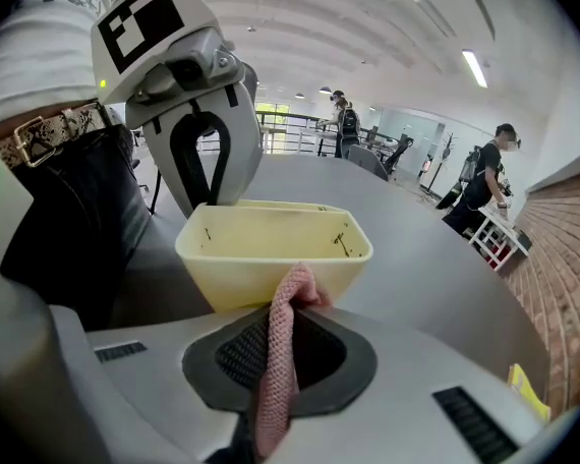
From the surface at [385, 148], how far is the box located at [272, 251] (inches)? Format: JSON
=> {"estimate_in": 168.5}
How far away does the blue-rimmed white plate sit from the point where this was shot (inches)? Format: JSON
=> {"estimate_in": null}
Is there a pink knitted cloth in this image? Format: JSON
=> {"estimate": true}
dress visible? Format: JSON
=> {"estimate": false}
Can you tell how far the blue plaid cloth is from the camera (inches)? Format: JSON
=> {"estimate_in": null}
